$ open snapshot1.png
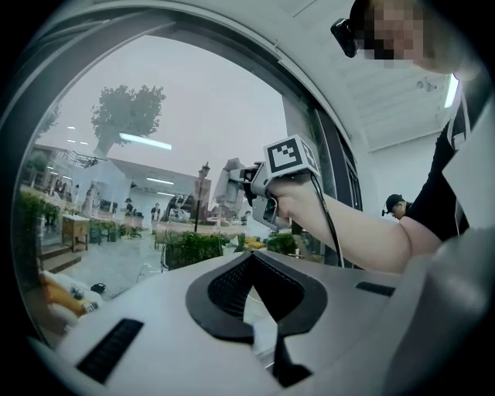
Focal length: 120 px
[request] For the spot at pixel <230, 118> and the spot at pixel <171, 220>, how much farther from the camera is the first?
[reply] The depth of the spot at pixel <230, 118> exceeds that of the spot at pixel <171, 220> by 177 mm.
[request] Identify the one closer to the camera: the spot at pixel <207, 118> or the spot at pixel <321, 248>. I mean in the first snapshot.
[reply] Looking at the spot at pixel <207, 118> and the spot at pixel <321, 248>, the camera sits closer to the spot at pixel <207, 118>.
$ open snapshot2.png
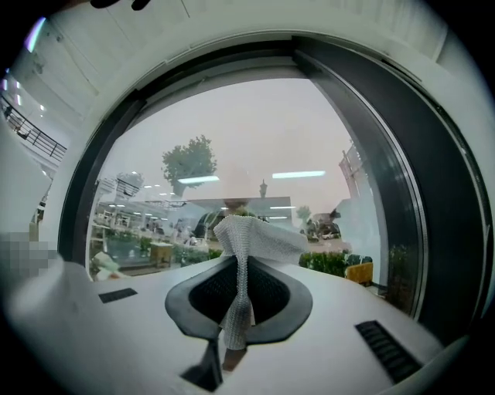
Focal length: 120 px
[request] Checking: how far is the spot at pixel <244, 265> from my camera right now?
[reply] From the lens, the spot at pixel <244, 265> is about 90 mm away.
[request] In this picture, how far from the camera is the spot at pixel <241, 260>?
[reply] The estimated depth of the spot at pixel <241, 260> from the camera is 90 mm.
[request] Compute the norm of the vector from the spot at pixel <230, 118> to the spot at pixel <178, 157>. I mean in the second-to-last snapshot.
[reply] The segment joining the spot at pixel <230, 118> and the spot at pixel <178, 157> has a length of 386 mm.
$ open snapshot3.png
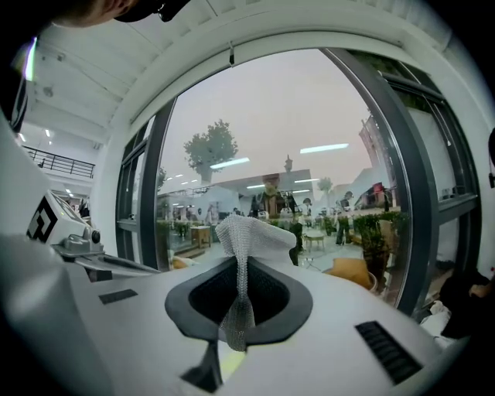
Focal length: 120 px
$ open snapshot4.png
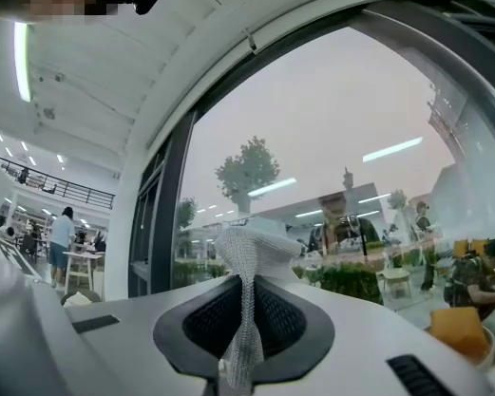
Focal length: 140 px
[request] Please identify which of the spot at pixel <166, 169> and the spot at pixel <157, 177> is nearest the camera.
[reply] Looking at the spot at pixel <166, 169> and the spot at pixel <157, 177>, the camera sits closer to the spot at pixel <166, 169>.
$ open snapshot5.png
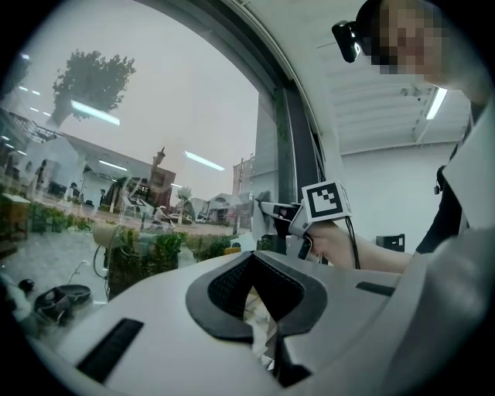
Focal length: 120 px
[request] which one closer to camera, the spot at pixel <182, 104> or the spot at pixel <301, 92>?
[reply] Of the spot at pixel <182, 104> and the spot at pixel <301, 92>, the lower depth value goes to the spot at pixel <182, 104>.
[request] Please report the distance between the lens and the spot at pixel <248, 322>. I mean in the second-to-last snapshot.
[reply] In camera coordinates, the spot at pixel <248, 322> has a depth of 79 mm.
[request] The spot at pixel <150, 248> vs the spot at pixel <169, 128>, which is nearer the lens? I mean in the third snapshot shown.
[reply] Comparing how far the spot at pixel <150, 248> and the spot at pixel <169, 128> are from the camera, the nearer is the spot at pixel <150, 248>.
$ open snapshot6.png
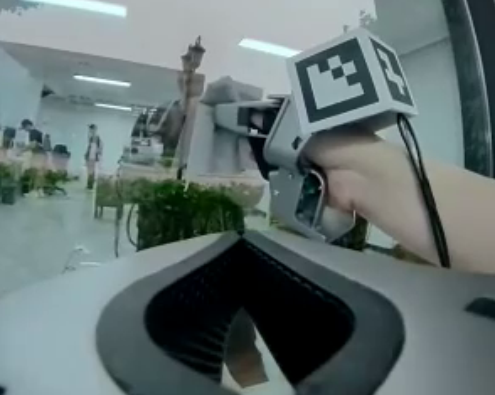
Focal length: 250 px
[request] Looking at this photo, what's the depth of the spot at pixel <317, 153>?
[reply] The range from the camera to the spot at pixel <317, 153> is 185 mm.
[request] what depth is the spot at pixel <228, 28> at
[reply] Measured from the camera, the spot at pixel <228, 28> is 512 mm away.
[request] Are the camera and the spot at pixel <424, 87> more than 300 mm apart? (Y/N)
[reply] Y
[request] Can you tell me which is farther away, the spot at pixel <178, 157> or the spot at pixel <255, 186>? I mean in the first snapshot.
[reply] Of the spot at pixel <178, 157> and the spot at pixel <255, 186>, the more distant from the viewpoint is the spot at pixel <178, 157>.
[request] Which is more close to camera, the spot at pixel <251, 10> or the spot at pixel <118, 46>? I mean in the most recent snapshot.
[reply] Comparing the spot at pixel <251, 10> with the spot at pixel <118, 46>, the nearer to the camera is the spot at pixel <118, 46>.
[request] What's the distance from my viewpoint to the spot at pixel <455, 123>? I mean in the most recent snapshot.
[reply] By my estimate, the spot at pixel <455, 123> is 839 mm from the camera.
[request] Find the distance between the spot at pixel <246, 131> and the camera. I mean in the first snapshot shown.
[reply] The spot at pixel <246, 131> is at a depth of 669 mm.
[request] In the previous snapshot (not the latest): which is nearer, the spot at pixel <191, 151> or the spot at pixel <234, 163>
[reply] Out of the spot at pixel <191, 151> and the spot at pixel <234, 163>, closest to the camera is the spot at pixel <191, 151>.
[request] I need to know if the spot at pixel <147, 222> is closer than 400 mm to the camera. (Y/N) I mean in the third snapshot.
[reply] N
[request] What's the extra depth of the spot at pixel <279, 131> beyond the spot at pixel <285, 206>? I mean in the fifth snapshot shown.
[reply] The additional distance from the camera to the spot at pixel <279, 131>, beyond the spot at pixel <285, 206>, is 541 mm.
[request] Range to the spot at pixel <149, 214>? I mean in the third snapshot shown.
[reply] In camera coordinates, the spot at pixel <149, 214> has a depth of 758 mm.
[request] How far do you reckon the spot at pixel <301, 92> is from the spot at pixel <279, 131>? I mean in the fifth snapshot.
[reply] From the spot at pixel <301, 92> to the spot at pixel <279, 131> it is 326 mm.
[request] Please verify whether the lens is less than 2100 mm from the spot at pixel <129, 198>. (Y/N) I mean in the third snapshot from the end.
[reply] Y
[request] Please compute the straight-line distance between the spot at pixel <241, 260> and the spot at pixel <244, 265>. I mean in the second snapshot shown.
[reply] The real-world distance between the spot at pixel <241, 260> and the spot at pixel <244, 265> is approximately 6 mm.
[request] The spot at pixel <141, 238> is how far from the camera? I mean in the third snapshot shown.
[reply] Relative to the camera, the spot at pixel <141, 238> sits at a depth of 670 mm.
